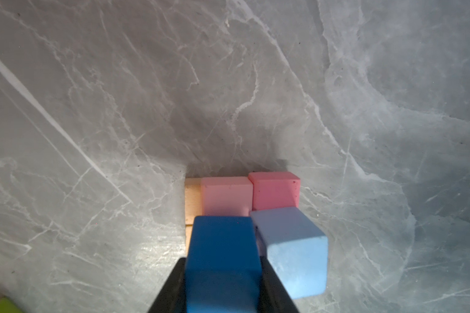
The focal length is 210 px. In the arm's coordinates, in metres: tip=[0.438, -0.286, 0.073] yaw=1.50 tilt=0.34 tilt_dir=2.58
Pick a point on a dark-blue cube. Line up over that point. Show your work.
Dark-blue cube: pixel (222, 289)
Going straight down, the gripper lands at: (221, 271)
Offset right in the image ≈ -0.002 m
Offset up in the image ≈ 0.003 m
Image right, in the arm's axes = (cos(yaw), sin(yaw)) = (cos(1.50), sin(1.50)) = (0.071, 0.997)
Image up, in the arm's axes = (-sin(yaw), cos(yaw)) = (-0.997, 0.071)
Move = offset right × image right + offset up × image up = -0.002 × (0.071, 0.997) + 0.003 × (-0.997, 0.071) = (-0.003, -0.002) m
Goal = tip + move = (0.438, -0.286) + (-0.003, -0.002) = (0.435, -0.288) m
Length of the move = √((-0.003)² + (-0.002)²) = 0.004 m
Lined up already (within 0.02 m)? 0.004 < 0.02, so yes
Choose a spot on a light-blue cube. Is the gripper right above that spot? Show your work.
Light-blue cube: pixel (292, 251)
Going straight down, the gripper lands at: (221, 271)
Offset right in the image ≈ 0.032 m
Offset up in the image ≈ 0.007 m
Image right, in the arm's axes = (cos(yaw), sin(yaw)) = (cos(1.50), sin(1.50)) = (0.071, 0.997)
Image up, in the arm's axes = (-sin(yaw), cos(yaw)) = (-0.997, 0.071)
Move = offset right × image right + offset up × image up = 0.032 × (0.071, 0.997) + 0.007 × (-0.997, 0.071) = (-0.005, 0.032) m
Goal = tip + move = (0.438, -0.286) + (-0.005, 0.032) = (0.433, -0.254) m
Length of the move = √((-0.005)² + 0.032²) = 0.032 m
Lined up (within 0.02 m)? 0.032 ≥ 0.02, so no
